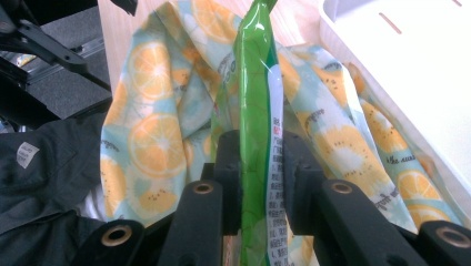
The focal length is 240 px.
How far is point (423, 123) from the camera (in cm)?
20.9
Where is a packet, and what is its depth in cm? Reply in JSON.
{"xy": [257, 126], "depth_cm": 8.2}
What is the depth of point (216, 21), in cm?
19.3
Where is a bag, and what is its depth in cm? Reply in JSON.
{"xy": [254, 146], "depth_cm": 8.2}
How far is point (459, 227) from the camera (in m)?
0.058
